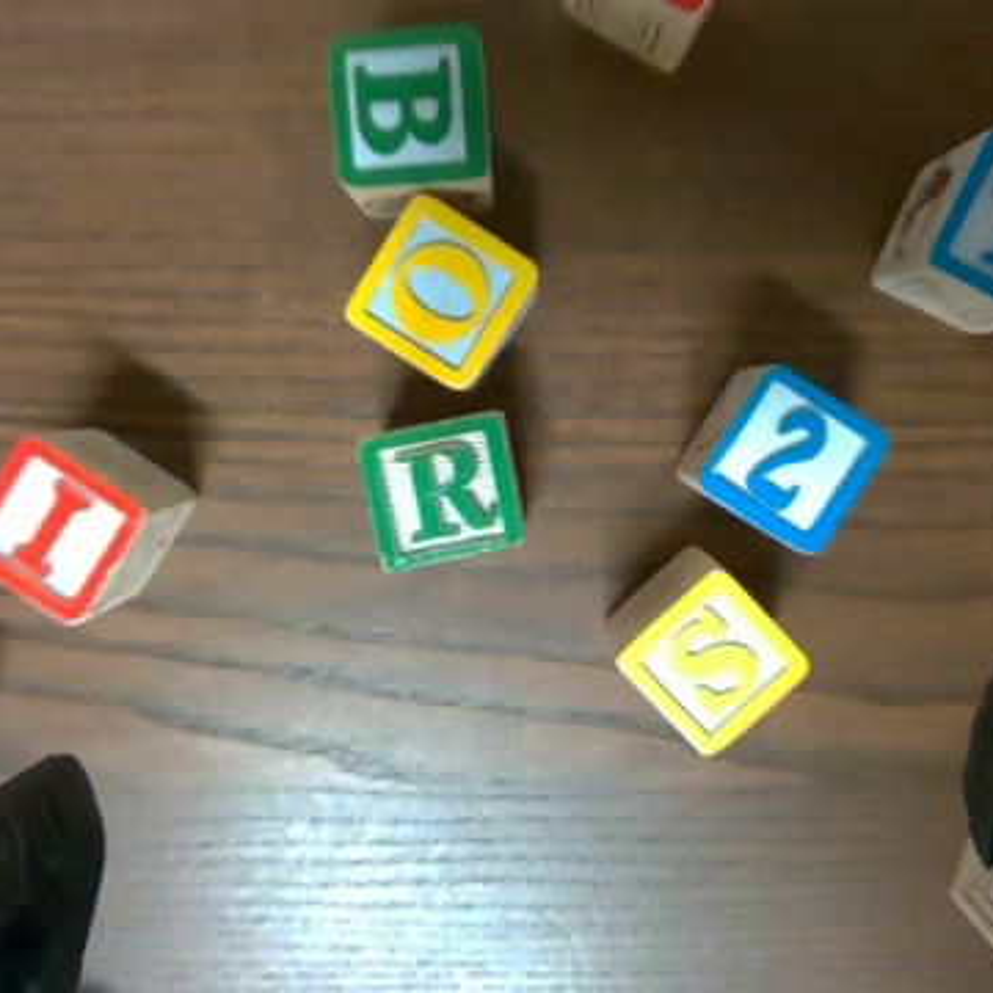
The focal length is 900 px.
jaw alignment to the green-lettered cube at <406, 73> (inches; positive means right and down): [-0.9, -2.9]
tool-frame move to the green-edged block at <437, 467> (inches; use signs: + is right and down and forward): [-0.7, 0.0, 3.8]
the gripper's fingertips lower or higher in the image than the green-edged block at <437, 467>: lower
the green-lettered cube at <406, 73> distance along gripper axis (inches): 4.8
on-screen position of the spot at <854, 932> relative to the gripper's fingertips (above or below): below
